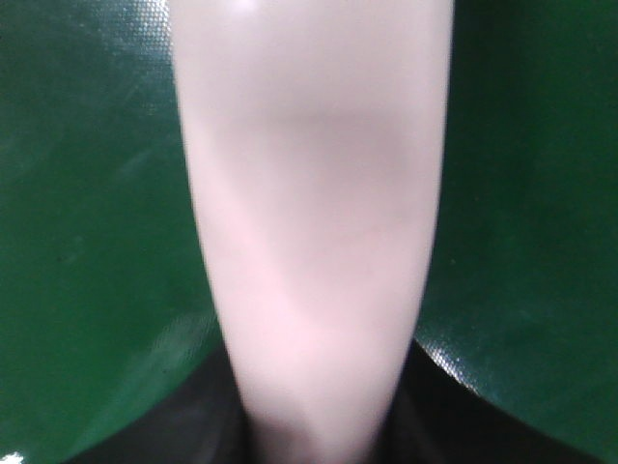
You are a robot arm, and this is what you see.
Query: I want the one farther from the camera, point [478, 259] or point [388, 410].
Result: point [478, 259]
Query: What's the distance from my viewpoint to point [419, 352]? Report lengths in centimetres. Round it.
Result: 9 centimetres
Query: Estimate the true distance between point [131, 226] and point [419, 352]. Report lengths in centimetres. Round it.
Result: 10 centimetres
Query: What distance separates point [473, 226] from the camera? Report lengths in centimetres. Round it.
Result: 13 centimetres
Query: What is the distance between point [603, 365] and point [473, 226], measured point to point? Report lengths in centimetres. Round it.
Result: 6 centimetres
